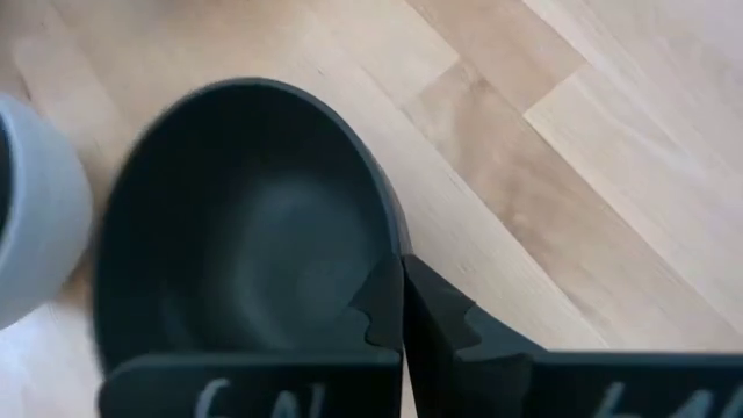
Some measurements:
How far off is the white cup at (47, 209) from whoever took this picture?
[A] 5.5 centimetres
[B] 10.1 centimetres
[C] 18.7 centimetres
C
